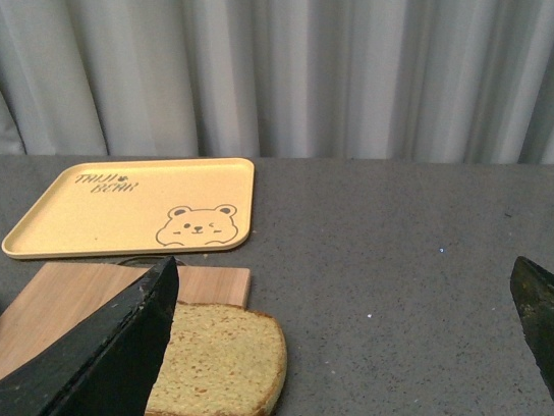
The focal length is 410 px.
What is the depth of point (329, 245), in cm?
52.0
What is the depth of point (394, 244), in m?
0.523
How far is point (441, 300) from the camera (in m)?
0.441
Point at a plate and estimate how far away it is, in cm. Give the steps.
Location: (170, 206)
Edges: (27, 212), (251, 203)
Span in pixels = √((251 - 27)² + (212 - 203)²) = 224 px
Actual span ≈ 31.4 cm
Distance = focal length · actual span / span in pixels = 410 · 31.4 / 224 = 57.5 cm
